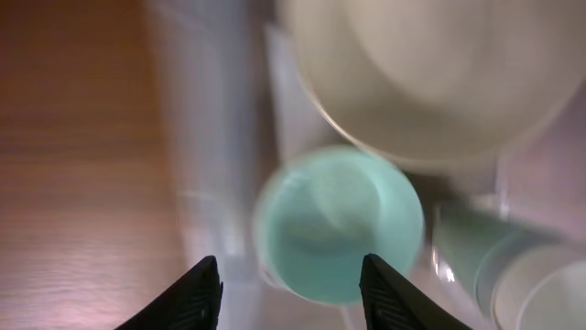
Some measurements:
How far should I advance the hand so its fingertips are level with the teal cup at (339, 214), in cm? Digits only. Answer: 17.0
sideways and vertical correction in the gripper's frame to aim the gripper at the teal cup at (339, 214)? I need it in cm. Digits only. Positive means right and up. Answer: +4.5, -9.7
